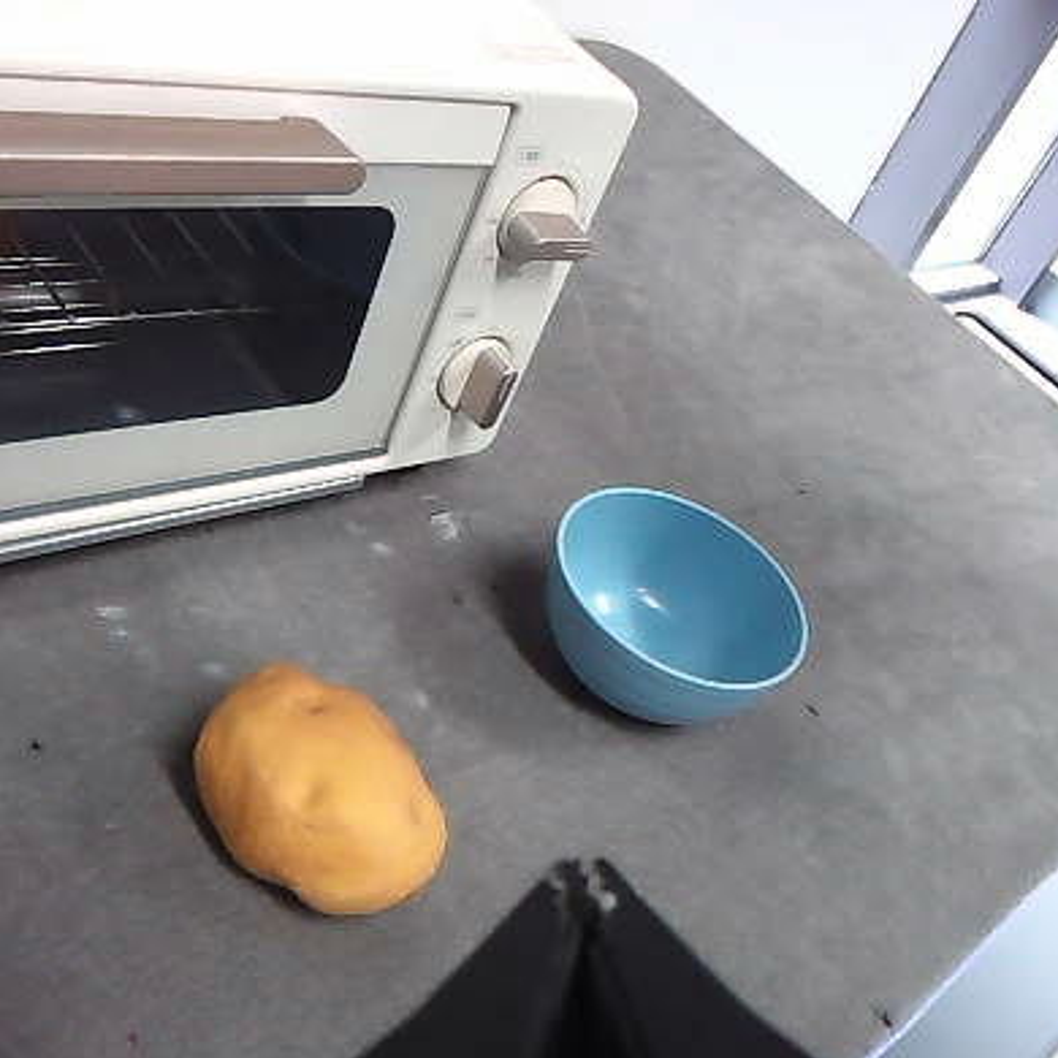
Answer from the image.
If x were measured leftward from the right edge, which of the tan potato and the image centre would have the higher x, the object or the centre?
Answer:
The object
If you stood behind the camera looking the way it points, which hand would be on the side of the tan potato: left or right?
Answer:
Left
